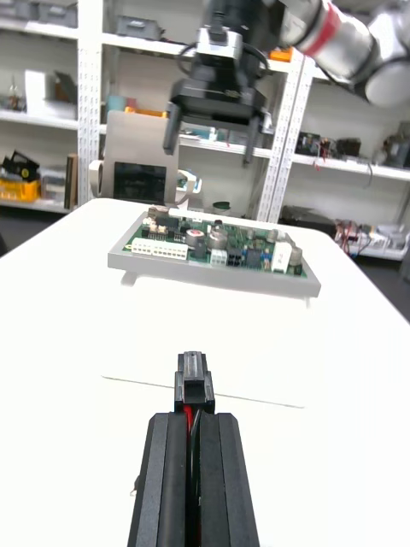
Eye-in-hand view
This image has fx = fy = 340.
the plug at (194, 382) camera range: 0.11 m.
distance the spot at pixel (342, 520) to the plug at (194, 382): 0.26 m.
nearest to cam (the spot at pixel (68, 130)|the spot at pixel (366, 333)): The spot at pixel (366, 333).
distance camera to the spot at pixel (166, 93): 2.64 m.
